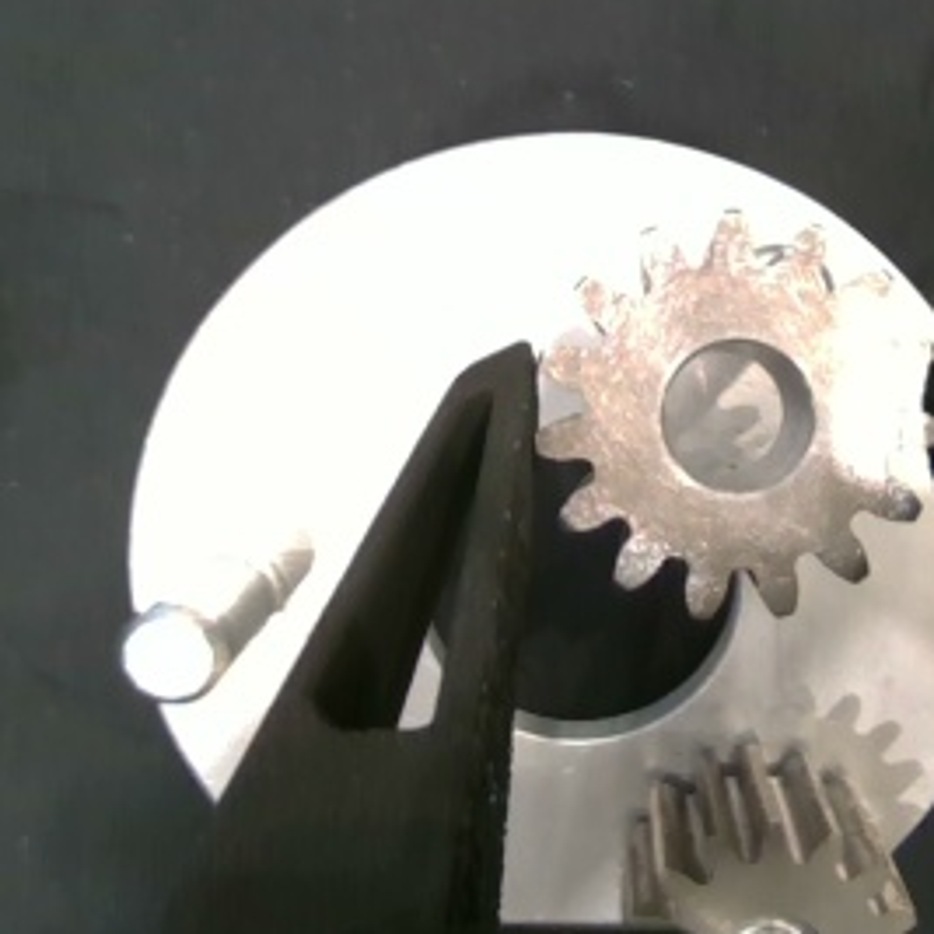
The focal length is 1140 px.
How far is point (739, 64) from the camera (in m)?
0.170
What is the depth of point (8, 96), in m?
0.169
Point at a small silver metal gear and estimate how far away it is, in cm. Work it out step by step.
Pixel: (736, 484)
Endpoints: (732, 215), (732, 575)
Span in pixels = 575 - 215 = 360 px
Actual span ≈ 3.6 cm
Distance = focal length · actual span / span in pixels = 1140 · 3.6 / 360 = 11.4 cm
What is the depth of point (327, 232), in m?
0.167
